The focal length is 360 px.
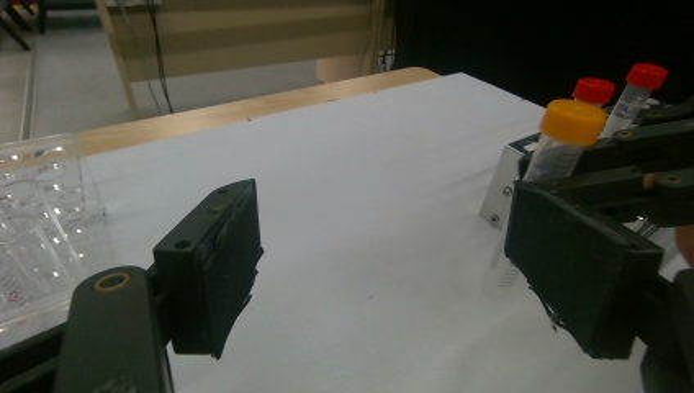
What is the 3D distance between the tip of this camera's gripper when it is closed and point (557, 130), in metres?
0.08

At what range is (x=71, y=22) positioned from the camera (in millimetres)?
3147

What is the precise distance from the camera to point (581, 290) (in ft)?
0.24

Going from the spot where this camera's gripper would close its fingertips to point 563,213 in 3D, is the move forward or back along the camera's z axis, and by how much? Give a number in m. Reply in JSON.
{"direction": "back", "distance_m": 0.033}

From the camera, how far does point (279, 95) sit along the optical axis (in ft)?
1.79

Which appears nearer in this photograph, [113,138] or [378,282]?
[378,282]

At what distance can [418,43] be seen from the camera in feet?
4.71

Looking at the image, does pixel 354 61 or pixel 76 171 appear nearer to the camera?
pixel 76 171

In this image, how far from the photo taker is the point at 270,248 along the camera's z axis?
27.4cm

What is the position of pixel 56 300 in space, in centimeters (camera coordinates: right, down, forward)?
(-12.3, 4.4, 14.9)

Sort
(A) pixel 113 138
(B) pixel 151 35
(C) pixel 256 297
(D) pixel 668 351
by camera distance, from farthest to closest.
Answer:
(B) pixel 151 35
(A) pixel 113 138
(C) pixel 256 297
(D) pixel 668 351

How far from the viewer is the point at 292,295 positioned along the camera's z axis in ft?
0.79

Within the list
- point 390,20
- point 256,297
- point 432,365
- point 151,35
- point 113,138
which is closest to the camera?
point 432,365

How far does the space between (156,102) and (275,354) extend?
1.54 meters

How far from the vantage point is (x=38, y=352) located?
55 mm

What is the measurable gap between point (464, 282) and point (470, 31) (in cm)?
120.9

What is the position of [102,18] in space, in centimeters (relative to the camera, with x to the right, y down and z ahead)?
(-84.5, -61.4, 121.9)

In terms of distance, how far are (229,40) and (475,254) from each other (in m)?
1.46

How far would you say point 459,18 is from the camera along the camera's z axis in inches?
49.81

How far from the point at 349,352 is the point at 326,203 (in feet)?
0.46

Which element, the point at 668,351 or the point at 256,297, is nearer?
the point at 668,351

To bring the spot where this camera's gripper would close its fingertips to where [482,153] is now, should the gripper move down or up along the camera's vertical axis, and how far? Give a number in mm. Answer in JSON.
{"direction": "up", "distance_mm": 52}

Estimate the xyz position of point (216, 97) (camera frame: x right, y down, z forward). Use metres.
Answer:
(-0.746, -0.568, 2.037)

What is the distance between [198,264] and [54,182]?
0.682 ft

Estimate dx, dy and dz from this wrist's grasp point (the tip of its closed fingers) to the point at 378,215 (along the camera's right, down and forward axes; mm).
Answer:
(18, 15, 202)

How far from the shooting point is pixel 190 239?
0.221 feet

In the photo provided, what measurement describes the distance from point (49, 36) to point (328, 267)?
364.7 cm
